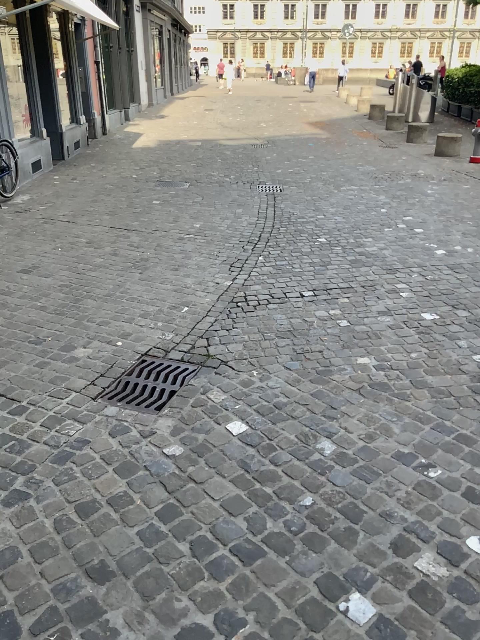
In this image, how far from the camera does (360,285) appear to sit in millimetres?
4168

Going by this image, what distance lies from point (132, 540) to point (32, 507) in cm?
44

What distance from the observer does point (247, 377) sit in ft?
9.69

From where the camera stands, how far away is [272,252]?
4895 millimetres

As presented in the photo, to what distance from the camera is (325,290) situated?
4090mm

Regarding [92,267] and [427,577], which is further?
[92,267]

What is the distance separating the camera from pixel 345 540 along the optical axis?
1.86m

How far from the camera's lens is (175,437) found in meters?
2.47

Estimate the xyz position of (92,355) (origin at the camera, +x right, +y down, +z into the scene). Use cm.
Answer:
(-88, 25, 318)

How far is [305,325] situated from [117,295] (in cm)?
146

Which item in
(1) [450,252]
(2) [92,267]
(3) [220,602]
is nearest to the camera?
(3) [220,602]

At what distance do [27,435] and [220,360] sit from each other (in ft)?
3.77

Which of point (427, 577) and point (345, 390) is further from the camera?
point (345, 390)

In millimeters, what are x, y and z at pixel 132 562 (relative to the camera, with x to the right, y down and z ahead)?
(-358, 839, 1781)

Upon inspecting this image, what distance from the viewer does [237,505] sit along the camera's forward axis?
204 centimetres

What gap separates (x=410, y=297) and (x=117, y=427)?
2.41 meters

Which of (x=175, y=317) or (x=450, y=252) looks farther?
(x=450, y=252)

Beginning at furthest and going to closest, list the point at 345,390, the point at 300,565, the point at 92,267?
the point at 92,267, the point at 345,390, the point at 300,565

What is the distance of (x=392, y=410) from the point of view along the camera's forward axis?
2594 mm

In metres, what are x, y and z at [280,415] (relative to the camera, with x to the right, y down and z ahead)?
(0.20, 0.50, 2.61)

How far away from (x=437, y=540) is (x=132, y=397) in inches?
63.4

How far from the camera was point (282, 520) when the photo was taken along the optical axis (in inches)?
77.1

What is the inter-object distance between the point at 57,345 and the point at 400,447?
6.89 ft
